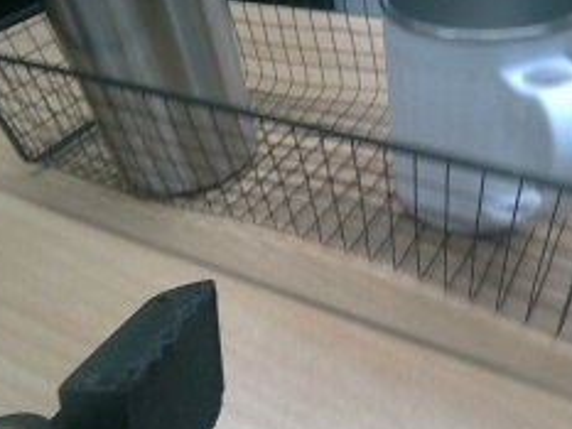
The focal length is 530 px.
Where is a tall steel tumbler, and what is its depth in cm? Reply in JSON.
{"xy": [143, 35], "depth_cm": 24.9}
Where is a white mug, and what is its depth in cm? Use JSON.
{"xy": [494, 104], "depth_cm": 19.8}
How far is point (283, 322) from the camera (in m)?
0.239
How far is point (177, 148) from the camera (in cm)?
28.3
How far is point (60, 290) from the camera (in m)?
0.265
